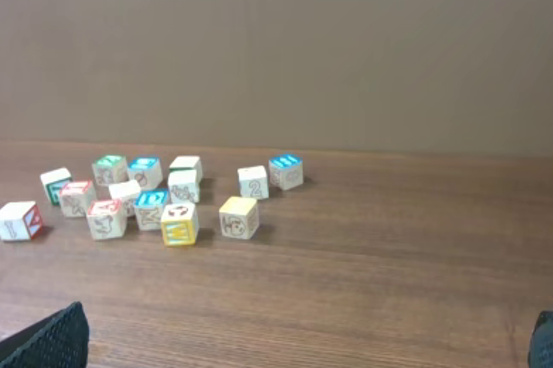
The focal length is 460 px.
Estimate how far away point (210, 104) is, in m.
0.657
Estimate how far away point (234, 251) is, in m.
0.439
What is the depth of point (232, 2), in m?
0.587
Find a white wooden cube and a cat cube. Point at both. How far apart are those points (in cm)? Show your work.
White wooden cube: at (108, 221), depth: about 46.3 cm
Cat cube: at (17, 220), depth: about 46.2 cm
Offset in the image plane: about 9.2 cm
Depth offset = 46.3 - 46.2 = 0.1 cm
Distance = sqrt(offset in the image plane^2 + depth offset^2) = sqrt(9.2^2 + 0.1^2) = 9.2 cm
